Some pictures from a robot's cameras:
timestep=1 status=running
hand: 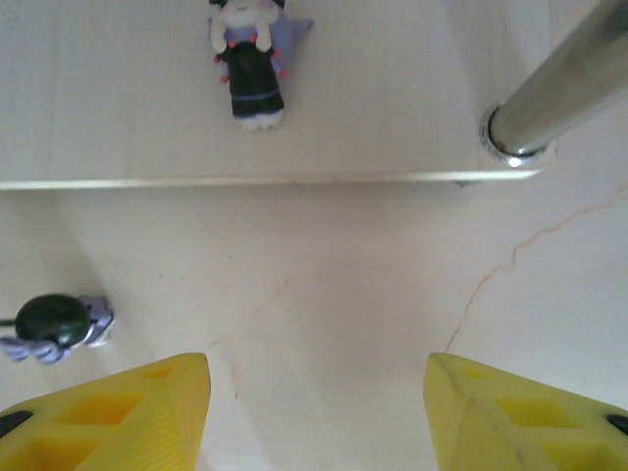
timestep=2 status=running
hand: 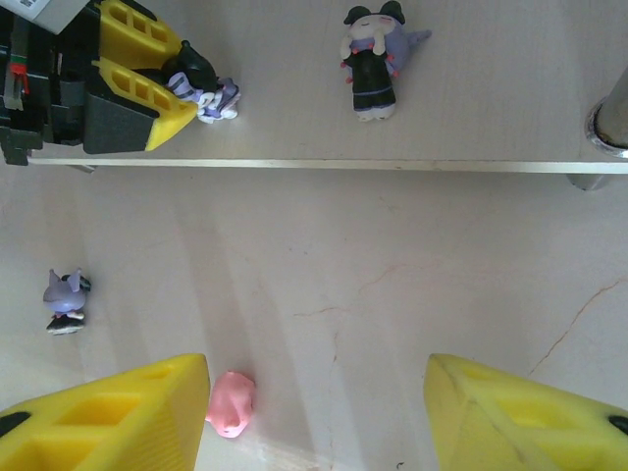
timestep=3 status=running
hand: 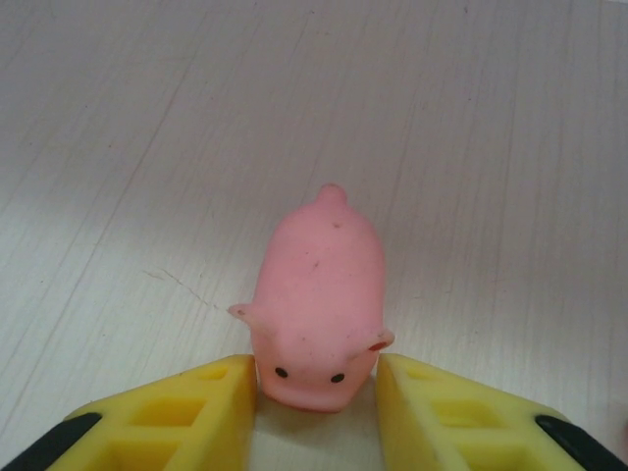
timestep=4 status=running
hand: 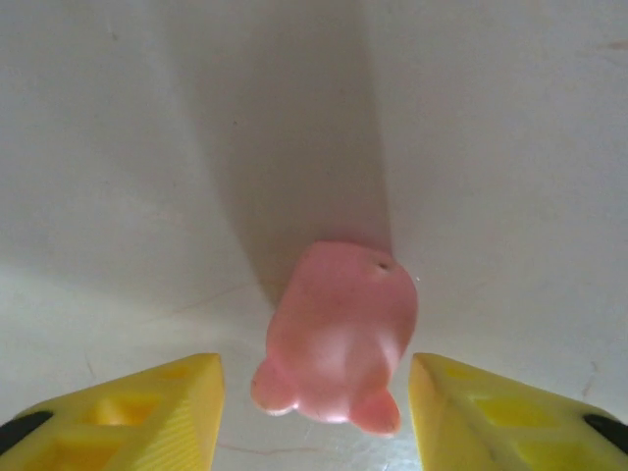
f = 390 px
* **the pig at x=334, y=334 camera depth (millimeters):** 80
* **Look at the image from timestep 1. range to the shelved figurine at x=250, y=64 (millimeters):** 162
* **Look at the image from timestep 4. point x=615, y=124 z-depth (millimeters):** 81
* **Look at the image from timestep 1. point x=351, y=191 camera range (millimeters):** 247
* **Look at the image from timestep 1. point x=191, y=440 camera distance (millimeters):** 83
